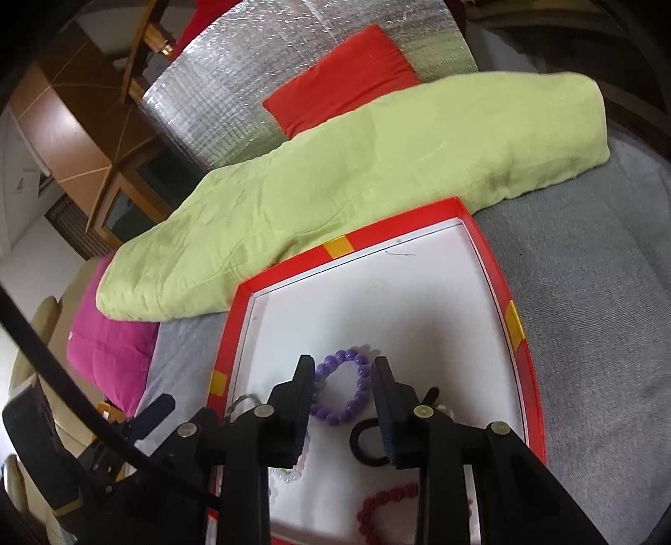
Give me the range from the camera to the box located at [518, 330].
a. 168 mm
b. 79 mm
c. 115 mm
c

How far off is the point at [206, 217] from whoever took this picture?
a. 1432 mm
b. 578 mm
c. 910 mm
d. 367 mm
d

How do the point at [505, 375] and the point at [298, 254] compare, which is closer to the camera?
a. the point at [505, 375]
b. the point at [298, 254]
a

distance from camera to the point at [466, 234]?
a. 119 mm
b. 199 mm
b

So how far away from us is the point at [180, 124] in this picture?
a. 413 mm
b. 613 mm
b

